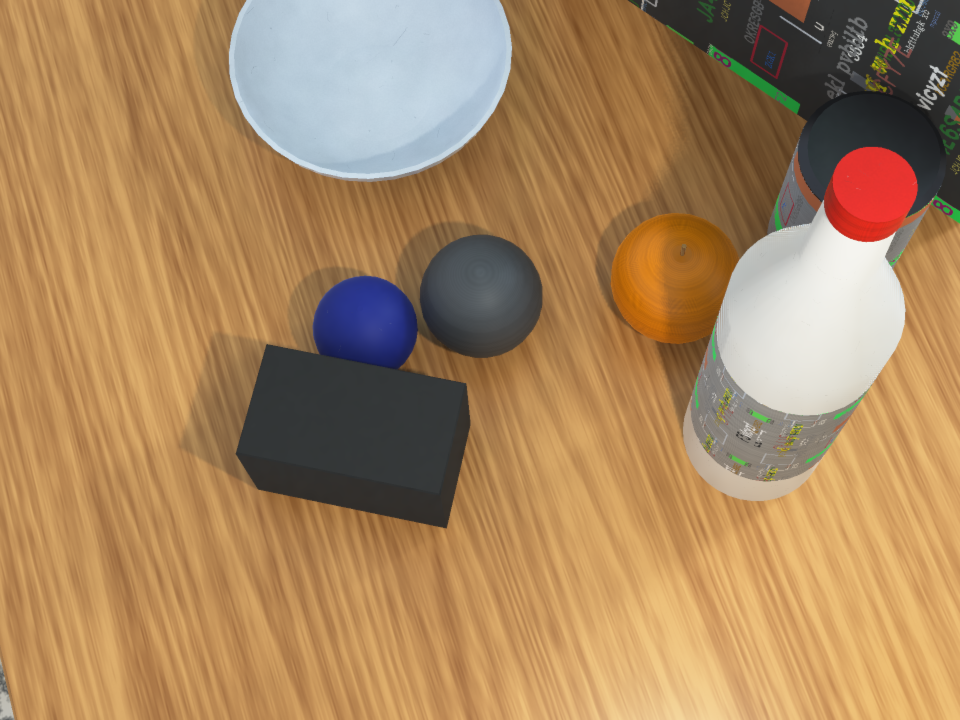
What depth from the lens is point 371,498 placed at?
77.8 centimetres

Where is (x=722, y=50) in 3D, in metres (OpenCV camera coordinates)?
(0.143, -0.182, 0.886)

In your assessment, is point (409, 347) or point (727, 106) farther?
point (727, 106)

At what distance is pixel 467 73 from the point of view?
886 millimetres

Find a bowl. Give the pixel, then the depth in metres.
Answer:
(369,80), 0.897 metres

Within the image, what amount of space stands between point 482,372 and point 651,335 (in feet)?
0.318

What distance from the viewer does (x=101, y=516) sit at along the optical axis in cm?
81.4

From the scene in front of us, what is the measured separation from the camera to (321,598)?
31.32 inches

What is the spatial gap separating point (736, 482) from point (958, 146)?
0.216 metres

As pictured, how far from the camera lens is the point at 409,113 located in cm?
88.9

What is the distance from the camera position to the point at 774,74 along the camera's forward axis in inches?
34.19

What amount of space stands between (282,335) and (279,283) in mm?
32

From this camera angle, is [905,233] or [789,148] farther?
[789,148]

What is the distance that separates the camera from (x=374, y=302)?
0.792 metres

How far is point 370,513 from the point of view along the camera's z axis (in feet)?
2.660

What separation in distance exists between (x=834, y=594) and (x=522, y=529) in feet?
0.548

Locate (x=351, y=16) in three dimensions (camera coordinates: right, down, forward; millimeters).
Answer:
(-77, -206, 905)

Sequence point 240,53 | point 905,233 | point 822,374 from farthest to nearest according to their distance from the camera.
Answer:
point 240,53, point 905,233, point 822,374
